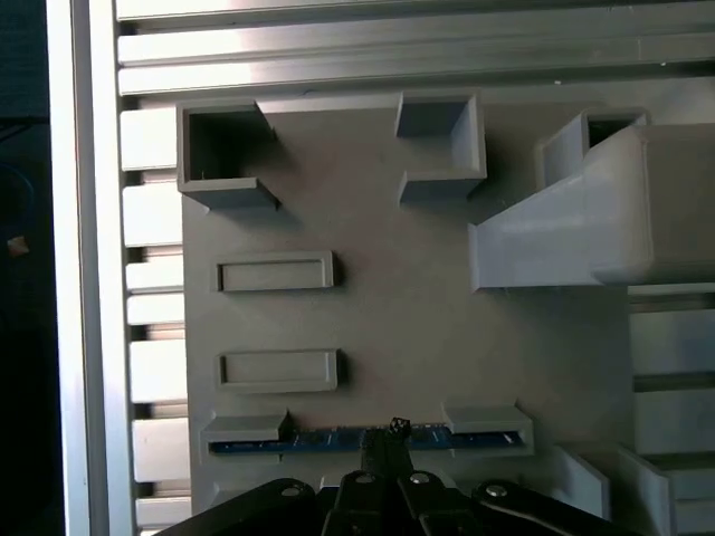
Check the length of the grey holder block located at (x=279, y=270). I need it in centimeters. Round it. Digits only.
6
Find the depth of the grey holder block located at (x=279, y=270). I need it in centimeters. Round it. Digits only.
21
